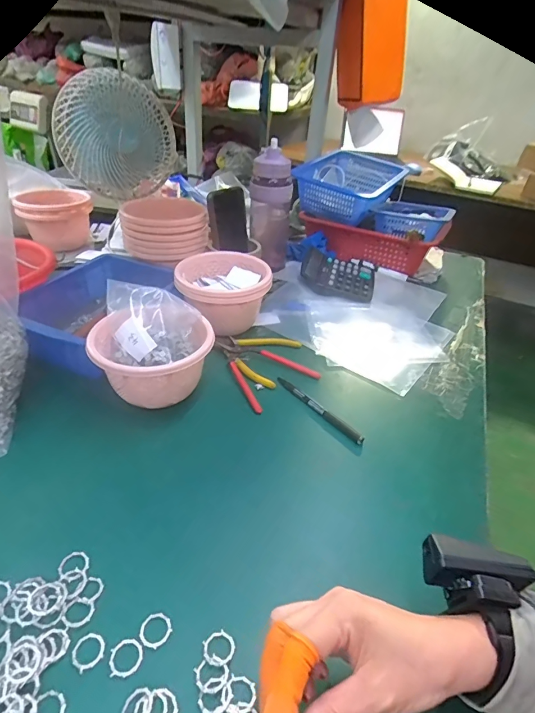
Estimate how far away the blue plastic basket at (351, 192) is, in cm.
92.5
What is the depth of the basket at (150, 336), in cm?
51.7
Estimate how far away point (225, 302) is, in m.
0.614
